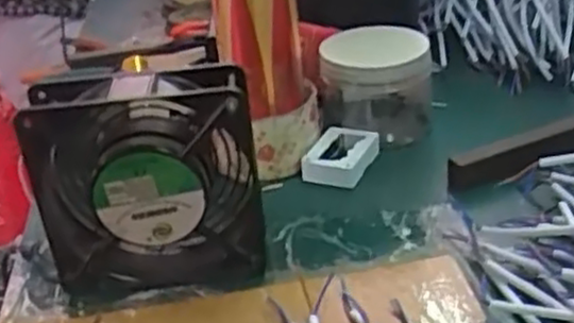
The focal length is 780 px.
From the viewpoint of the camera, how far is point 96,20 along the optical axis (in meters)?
0.956

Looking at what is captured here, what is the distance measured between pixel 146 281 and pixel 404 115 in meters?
0.266

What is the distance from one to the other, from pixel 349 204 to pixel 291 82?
0.105 meters

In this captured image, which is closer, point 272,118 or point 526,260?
point 526,260

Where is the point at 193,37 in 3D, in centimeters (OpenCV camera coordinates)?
(-8.5, -11.4, 72.9)

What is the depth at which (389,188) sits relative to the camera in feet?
1.711

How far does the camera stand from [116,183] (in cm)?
43.0

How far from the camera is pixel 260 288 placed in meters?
0.443

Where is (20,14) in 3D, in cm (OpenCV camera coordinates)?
(-43.4, -24.0, 131.3)

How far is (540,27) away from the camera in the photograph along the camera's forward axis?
2.168 feet

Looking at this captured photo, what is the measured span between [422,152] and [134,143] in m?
0.222

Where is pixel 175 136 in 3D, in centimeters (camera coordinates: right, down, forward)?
(-6.2, -1.4, 44.0)

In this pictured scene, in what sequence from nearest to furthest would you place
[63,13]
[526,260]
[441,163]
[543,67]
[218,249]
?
[526,260], [218,249], [441,163], [543,67], [63,13]

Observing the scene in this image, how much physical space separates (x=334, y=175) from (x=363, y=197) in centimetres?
2.9

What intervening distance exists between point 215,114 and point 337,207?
0.458 ft

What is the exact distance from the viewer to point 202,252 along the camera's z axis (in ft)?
1.529

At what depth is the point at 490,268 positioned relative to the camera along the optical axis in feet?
1.412

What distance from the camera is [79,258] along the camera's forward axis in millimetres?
459

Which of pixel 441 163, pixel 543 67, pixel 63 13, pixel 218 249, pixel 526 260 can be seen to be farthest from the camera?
pixel 63 13

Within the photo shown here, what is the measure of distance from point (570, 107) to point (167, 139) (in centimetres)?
32.7

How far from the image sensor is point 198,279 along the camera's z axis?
46.5 cm

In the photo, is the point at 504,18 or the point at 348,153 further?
the point at 504,18

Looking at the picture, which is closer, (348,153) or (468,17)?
(348,153)
